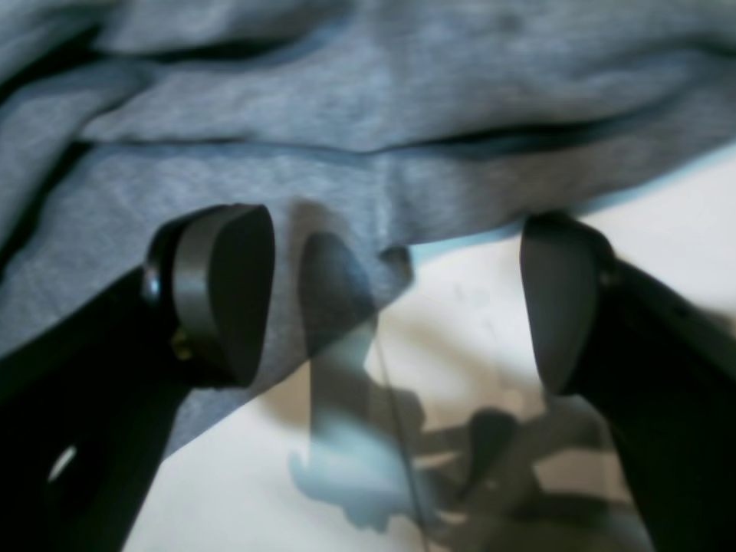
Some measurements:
pixel 435,149 depth from viewpoint (inches): 4.1
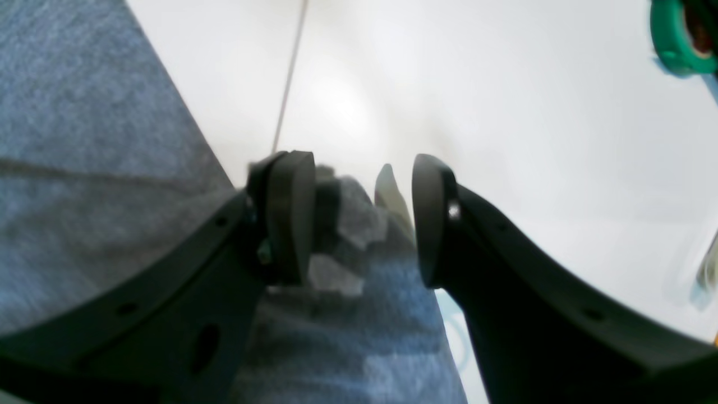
pixel 22,50 depth from viewpoint (inches): 4.4
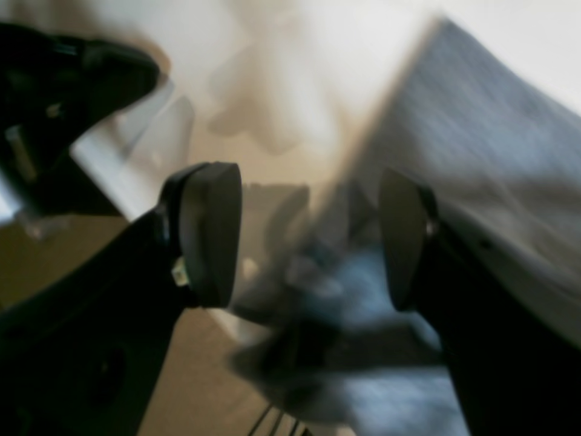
pixel 542,183 depth from viewpoint (inches): 6.0
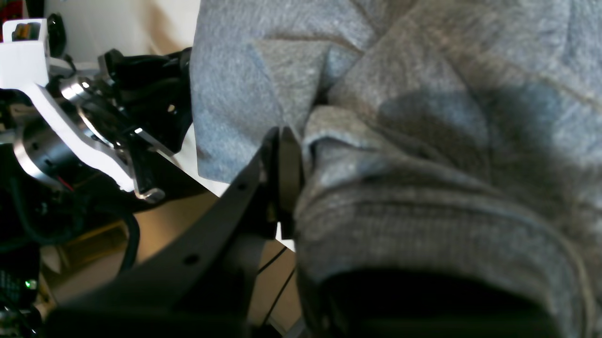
pixel 131,47 depth from viewpoint (inches): 12.8
